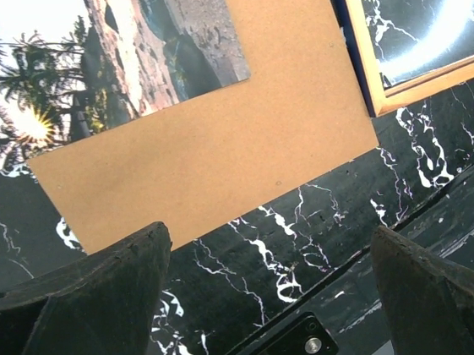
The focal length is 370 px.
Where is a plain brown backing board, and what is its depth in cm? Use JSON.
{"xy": [185, 168], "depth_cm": 33.9}
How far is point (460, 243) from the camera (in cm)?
44.9
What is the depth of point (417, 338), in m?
0.10
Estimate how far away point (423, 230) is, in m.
0.43
